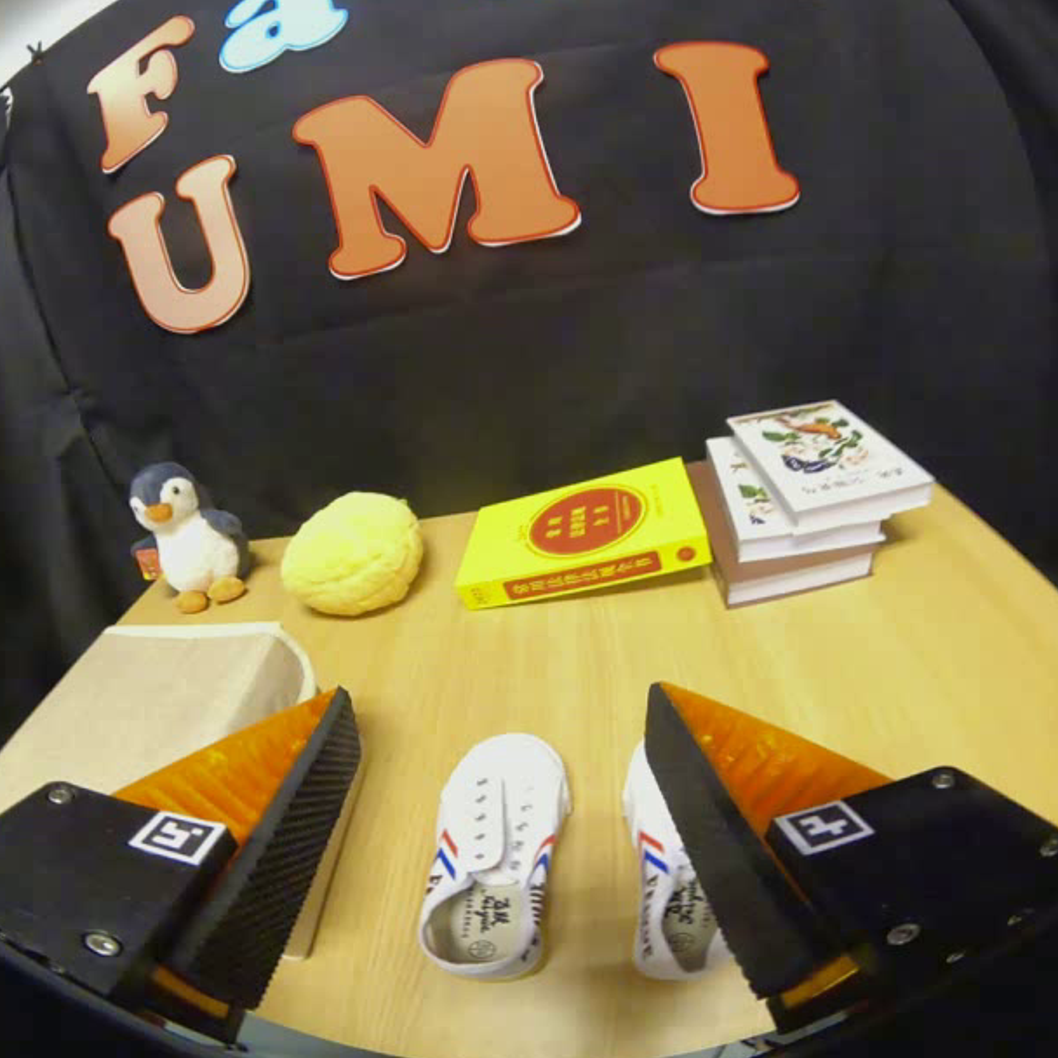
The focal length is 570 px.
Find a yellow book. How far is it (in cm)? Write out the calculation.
Position in the image: (590, 535)
Edge pixels: (462, 564), (698, 510)
Apparent size = √((698 - 462)² + (564 - 510)²) = 242 px
Real size ≈ 25.9 cm
Distance from the camera = focal length · real size / apparent size = 570 · 25.9 / 242 = 61.0 cm
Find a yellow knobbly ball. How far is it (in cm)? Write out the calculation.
Position in the image: (350, 561)
Edge pixels: (284, 554), (421, 554)
Apparent size = 421 - 284 = 137 px
Real size ≈ 15.7 cm
Distance from the camera = focal length · real size / apparent size = 570 · 15.7 / 137 = 65.3 cm
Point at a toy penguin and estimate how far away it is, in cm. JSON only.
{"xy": [195, 543], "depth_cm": 70.4}
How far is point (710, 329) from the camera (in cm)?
75.6
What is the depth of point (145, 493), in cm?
66.7
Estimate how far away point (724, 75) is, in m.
0.582
